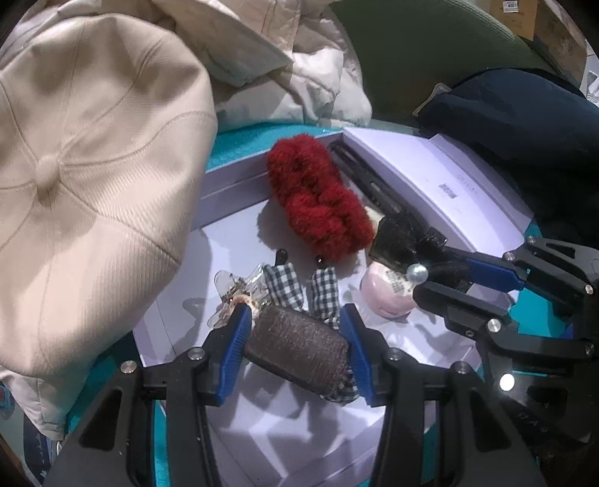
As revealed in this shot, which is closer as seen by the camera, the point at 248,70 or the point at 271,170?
the point at 271,170

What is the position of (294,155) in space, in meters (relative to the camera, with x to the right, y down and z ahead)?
(-0.003, -0.063, 0.162)

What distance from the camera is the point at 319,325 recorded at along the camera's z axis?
90 millimetres

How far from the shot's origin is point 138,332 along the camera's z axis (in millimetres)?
102

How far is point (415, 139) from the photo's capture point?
28.9cm

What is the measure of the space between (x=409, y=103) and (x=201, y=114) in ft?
1.363

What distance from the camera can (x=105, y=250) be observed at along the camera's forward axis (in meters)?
0.075

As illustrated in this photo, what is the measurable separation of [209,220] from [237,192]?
37 mm

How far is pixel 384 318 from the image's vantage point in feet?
0.566

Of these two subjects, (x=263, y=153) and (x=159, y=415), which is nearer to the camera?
(x=159, y=415)

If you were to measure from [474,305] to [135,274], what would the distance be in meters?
0.148

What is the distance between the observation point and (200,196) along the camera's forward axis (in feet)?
0.591

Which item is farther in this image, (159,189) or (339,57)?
(339,57)

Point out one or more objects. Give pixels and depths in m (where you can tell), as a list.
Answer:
- open white box (237, 242): 0.202 m
- clear jewelled clip (233, 288)
- teal mat (237, 146): 0.230 m

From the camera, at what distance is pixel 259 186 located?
0.210 m

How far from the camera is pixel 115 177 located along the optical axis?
0.329 ft

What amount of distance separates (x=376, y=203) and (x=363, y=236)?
0.048m

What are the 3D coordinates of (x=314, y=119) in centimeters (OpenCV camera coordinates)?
(2.0, -15.6, 27.1)
